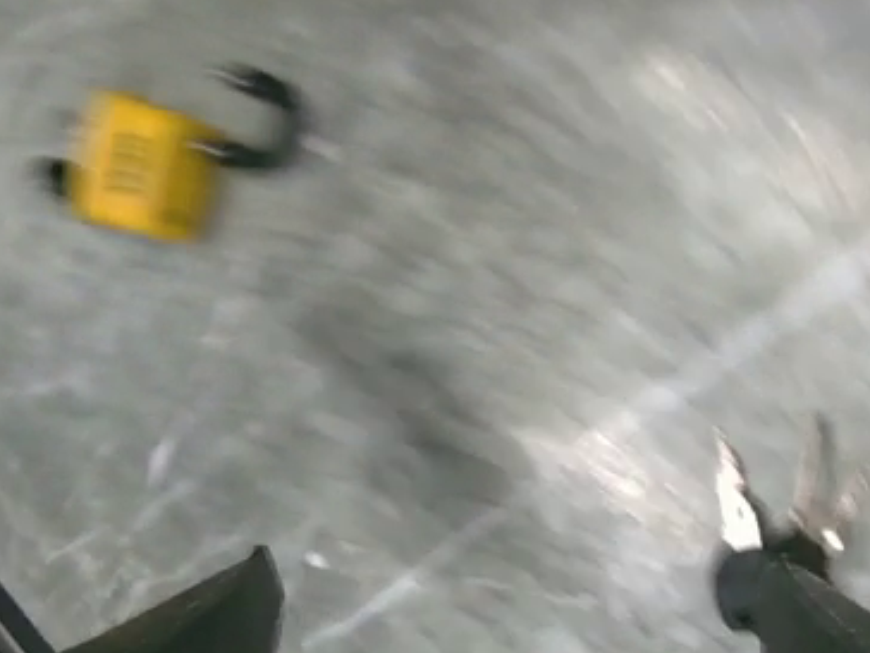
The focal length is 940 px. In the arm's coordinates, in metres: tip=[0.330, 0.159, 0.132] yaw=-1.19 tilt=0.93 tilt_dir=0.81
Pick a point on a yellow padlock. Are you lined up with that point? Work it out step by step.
Yellow padlock: pixel (139, 175)
Going straight down, the gripper lands at: (756, 514)
Error right in the picture ≈ -0.213 m
Error up in the picture ≈ 0.111 m
Picture right, in the arm's axes = (cos(yaw), sin(yaw)) = (cos(-1.19), sin(-1.19)) = (0.372, -0.928)
Picture up, in the arm's axes = (-sin(yaw), cos(yaw)) = (0.928, 0.372)
Move = error right * picture right + error up * picture up = -0.213 * (0.372, -0.928) + 0.111 * (0.928, 0.372) = (0.024, 0.239) m
New position = tip + move = (0.330, 0.159) + (0.024, 0.239) = (0.354, 0.398) m
Distance to move = sqrt(0.024^2 + 0.239^2) = 0.240 m
Lined up (within 0.02 m)? 0.240 >= 0.02, so no
